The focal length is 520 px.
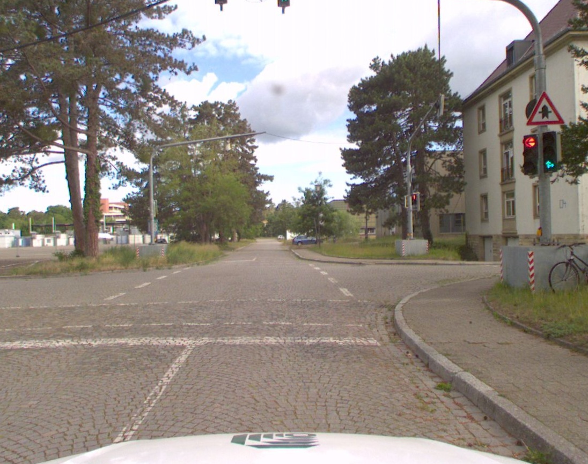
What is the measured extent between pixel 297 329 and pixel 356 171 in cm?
3623

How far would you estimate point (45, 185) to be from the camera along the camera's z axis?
31.9 m

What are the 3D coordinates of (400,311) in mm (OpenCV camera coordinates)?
(1981, 1482, 9985)

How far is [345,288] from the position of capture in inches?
566

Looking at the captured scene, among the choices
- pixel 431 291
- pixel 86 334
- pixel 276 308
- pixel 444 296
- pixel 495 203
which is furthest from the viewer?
pixel 495 203

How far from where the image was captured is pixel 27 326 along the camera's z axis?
926 cm

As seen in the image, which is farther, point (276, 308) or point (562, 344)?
point (276, 308)

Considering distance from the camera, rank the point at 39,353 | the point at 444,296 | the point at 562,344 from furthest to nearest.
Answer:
the point at 444,296 > the point at 39,353 > the point at 562,344

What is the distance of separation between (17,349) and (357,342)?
4917 mm

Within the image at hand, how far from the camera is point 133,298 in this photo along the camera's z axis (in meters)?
13.1

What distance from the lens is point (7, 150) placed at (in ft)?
83.6

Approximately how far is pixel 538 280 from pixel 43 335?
9.28m

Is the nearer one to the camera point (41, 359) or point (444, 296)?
point (41, 359)

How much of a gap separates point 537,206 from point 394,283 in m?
22.2

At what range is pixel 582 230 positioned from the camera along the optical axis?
2920cm

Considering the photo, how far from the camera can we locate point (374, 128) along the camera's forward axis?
138 feet

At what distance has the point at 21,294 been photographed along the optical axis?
14910 millimetres

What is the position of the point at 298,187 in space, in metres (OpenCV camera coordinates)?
(0.26, -4.67, 55.18)

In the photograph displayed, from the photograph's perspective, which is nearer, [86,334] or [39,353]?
[39,353]

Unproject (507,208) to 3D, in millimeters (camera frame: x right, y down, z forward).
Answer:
(15238, -1691, 38401)

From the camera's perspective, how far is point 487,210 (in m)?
41.9

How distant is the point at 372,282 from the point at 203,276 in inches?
271

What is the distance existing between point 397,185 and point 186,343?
41.8m
